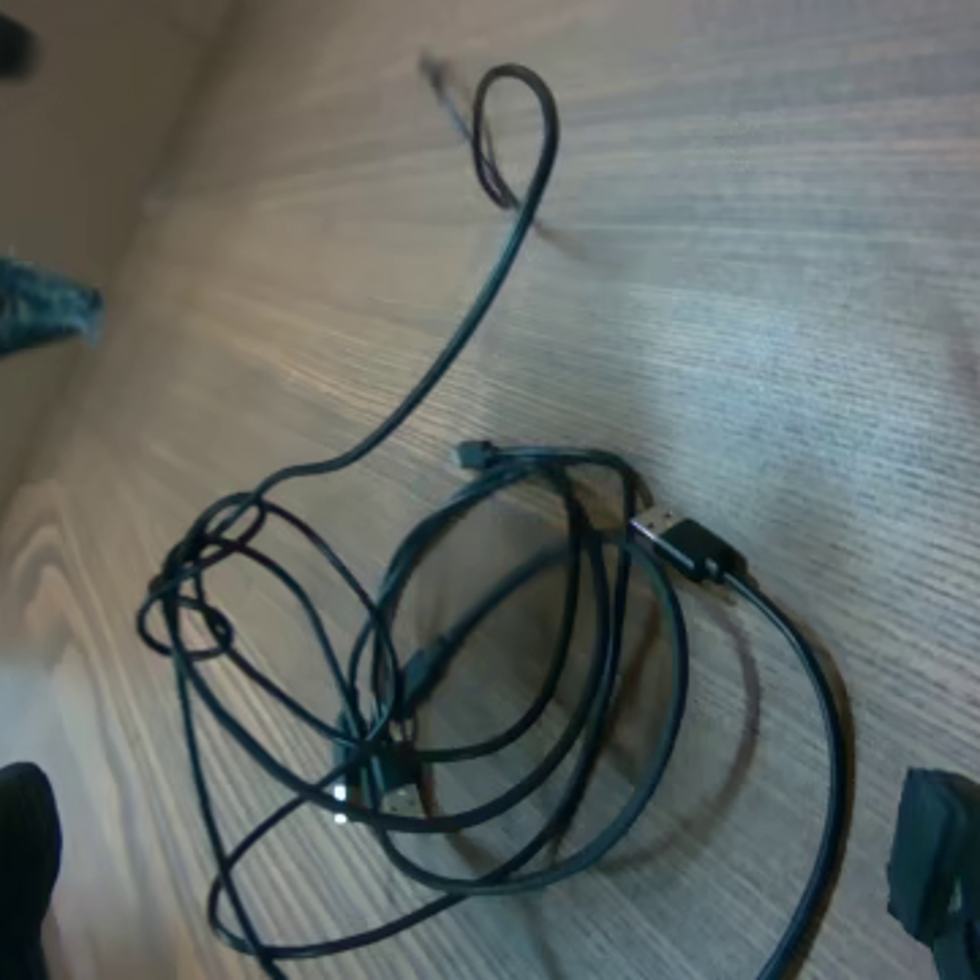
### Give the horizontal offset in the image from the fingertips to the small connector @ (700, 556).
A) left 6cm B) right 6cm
B

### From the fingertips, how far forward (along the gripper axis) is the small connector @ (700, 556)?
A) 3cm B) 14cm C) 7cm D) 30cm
B

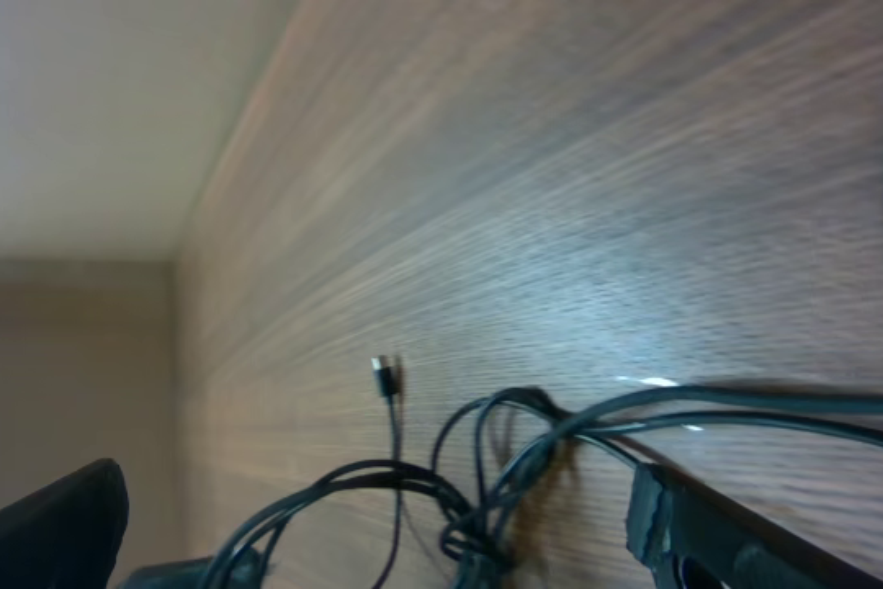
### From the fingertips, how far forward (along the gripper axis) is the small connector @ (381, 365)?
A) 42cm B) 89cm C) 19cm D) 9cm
C

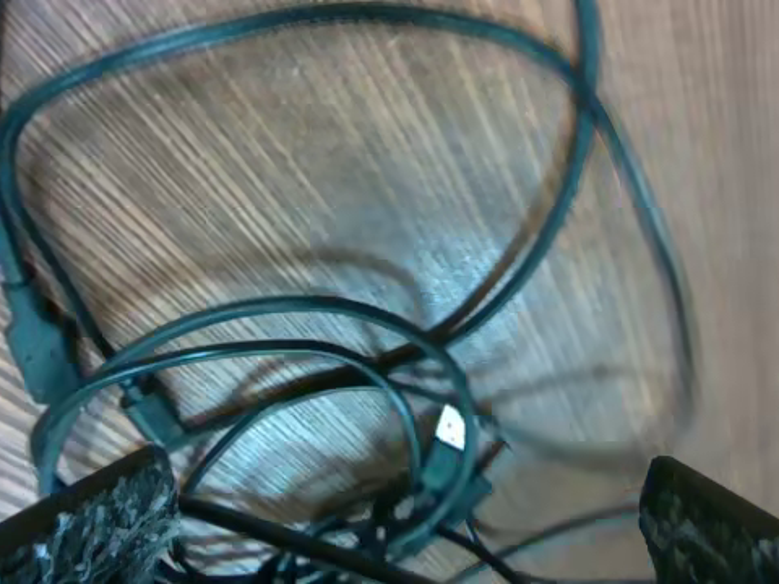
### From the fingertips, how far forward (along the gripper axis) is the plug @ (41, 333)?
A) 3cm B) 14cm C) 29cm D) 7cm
A

